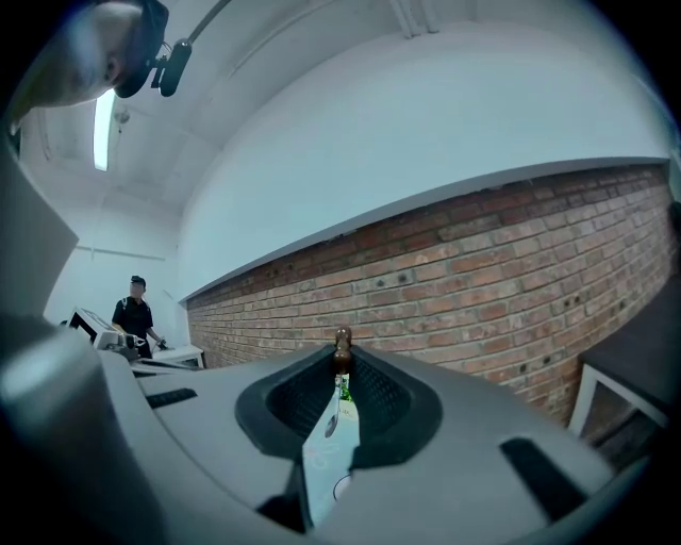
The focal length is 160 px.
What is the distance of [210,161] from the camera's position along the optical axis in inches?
59.18

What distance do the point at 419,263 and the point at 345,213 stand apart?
1.016 ft

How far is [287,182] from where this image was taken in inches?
27.01

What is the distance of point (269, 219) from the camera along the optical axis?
72.0 centimetres

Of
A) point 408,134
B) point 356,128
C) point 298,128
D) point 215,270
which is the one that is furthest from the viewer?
point 215,270

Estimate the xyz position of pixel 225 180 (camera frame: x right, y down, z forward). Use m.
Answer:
(-1.031, -0.794, 1.127)

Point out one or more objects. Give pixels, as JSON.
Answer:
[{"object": "person", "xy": [133, 314]}, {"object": "ceiling strip light", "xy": [104, 129]}]

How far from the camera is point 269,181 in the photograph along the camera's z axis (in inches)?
29.93

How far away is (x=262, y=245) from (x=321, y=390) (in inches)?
30.48

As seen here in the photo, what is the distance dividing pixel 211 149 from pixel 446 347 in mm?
2757

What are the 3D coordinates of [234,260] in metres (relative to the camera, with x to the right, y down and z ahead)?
(-0.644, -0.059, 0.861)

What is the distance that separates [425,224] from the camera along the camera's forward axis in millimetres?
524

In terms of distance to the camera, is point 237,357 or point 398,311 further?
point 237,357

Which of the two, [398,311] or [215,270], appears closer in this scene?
[398,311]

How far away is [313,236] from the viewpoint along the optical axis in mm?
615

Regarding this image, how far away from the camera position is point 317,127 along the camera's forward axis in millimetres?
639

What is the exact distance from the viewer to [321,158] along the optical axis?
0.600 meters

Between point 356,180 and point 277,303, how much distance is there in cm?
72.7
